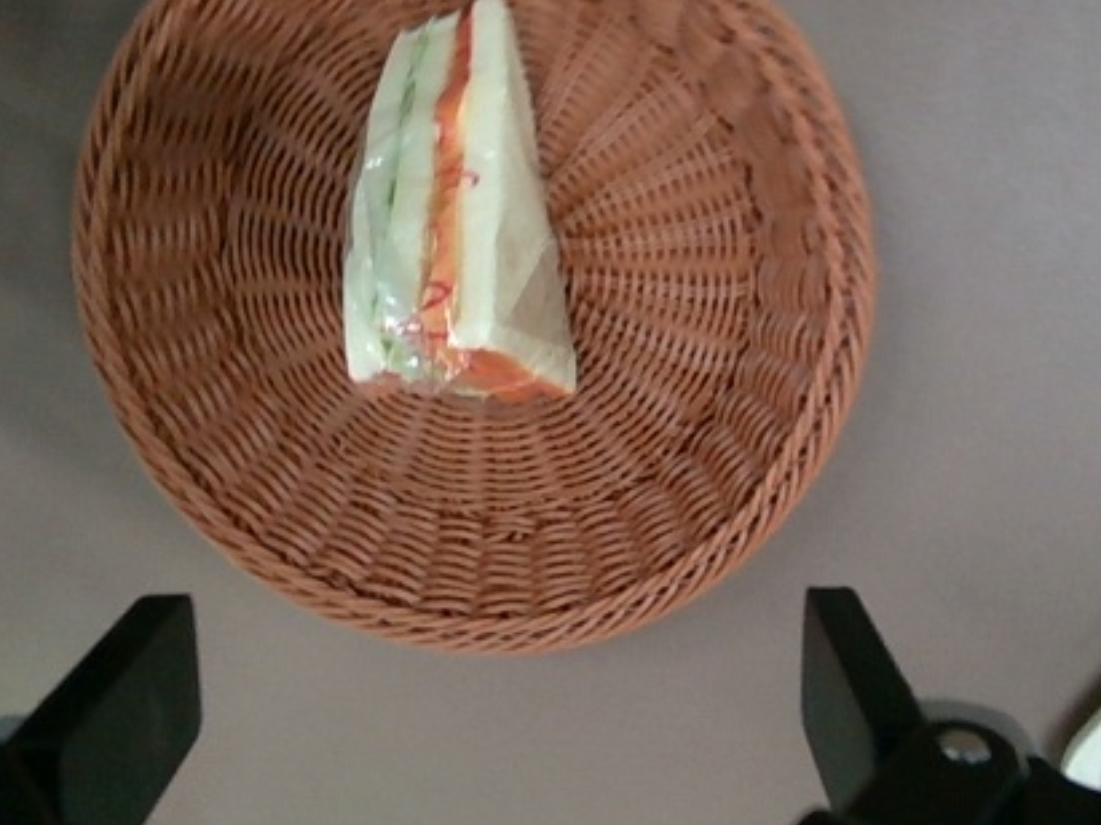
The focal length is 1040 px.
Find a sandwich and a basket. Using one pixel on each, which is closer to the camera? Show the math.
Sandwich: pixel (456, 204), depth: about 32.2 cm
Basket: pixel (684, 445), depth: about 42.2 cm
Compare the depths: 32.2 < 42.2
Closer to the camera: sandwich
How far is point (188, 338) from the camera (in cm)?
41.7
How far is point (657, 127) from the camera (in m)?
0.395
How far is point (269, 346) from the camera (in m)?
0.433
